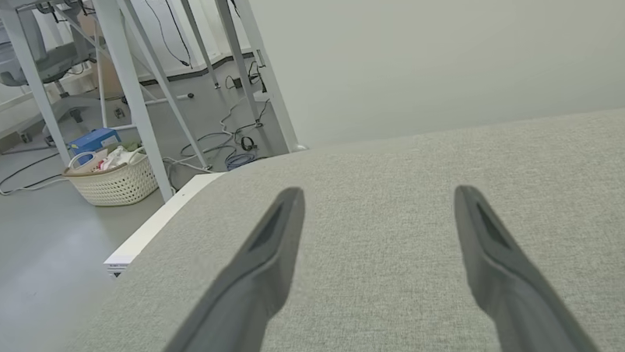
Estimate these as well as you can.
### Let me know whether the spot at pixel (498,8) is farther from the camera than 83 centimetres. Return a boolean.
False

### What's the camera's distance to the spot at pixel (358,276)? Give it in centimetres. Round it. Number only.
29

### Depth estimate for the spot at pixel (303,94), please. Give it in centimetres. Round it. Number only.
79

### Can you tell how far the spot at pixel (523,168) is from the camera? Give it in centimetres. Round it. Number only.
33

